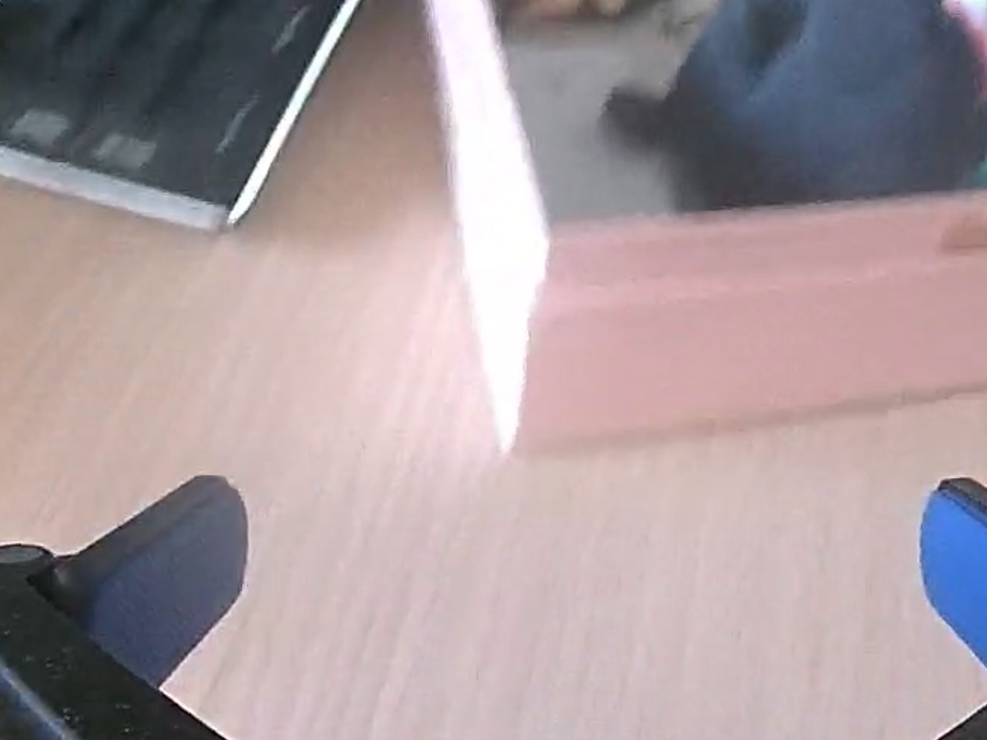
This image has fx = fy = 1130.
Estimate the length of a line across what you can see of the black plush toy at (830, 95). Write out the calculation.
Real size ≈ 7.9 cm
Endpoints: (669, 155), (975, 42)
Size in the image = √((975 − 669)² + (155 − 42)²) = 326 px
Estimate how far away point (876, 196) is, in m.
0.243
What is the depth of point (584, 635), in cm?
21.8
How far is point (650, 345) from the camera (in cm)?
22.8
